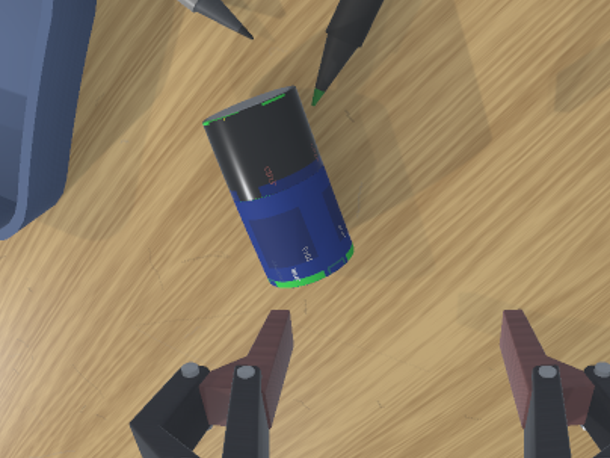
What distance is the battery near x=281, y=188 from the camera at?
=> 0.167 m
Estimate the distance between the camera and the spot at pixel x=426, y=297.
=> 0.211 m
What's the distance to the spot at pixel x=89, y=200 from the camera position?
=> 0.216 m
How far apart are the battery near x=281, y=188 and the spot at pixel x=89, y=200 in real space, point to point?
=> 0.097 m
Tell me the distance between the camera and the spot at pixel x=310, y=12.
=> 0.175 m
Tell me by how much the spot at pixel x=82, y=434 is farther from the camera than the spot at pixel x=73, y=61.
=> 0.093 m
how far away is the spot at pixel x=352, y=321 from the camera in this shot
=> 0.220 m
